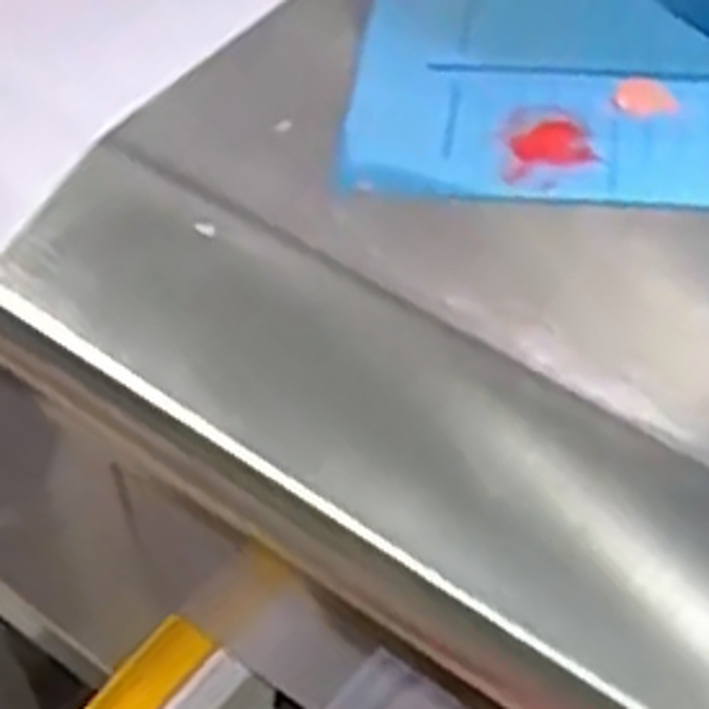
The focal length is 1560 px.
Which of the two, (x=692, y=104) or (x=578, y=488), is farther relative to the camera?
(x=692, y=104)

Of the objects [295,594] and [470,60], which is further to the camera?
[295,594]

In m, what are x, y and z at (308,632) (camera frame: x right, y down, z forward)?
(-0.010, 0.063, 0.353)

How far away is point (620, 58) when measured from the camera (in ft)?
0.808

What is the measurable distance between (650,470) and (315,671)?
17.6 cm

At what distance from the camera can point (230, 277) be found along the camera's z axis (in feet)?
0.733

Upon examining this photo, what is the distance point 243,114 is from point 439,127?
0.103ft

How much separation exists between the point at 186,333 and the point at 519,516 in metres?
0.058

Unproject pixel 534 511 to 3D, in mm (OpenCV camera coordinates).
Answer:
(23, 20, 194)

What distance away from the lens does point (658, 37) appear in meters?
0.248

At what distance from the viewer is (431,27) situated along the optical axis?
0.832 feet

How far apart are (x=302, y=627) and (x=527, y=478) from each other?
0.545 feet

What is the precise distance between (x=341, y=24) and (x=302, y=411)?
3.03 inches

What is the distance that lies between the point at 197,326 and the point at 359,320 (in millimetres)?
25

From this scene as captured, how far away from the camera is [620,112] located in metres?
0.237

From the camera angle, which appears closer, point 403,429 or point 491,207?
point 403,429

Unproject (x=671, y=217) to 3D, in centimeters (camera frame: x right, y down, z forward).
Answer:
(4.5, -2.0, 22.0)

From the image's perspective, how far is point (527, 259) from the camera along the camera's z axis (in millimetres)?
218

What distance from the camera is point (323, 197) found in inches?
8.97

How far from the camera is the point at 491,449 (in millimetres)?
199

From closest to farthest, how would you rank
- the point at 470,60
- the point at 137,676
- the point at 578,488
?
the point at 578,488 → the point at 470,60 → the point at 137,676

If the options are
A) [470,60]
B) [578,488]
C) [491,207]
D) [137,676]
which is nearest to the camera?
[578,488]

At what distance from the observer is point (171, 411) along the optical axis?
21.6 centimetres
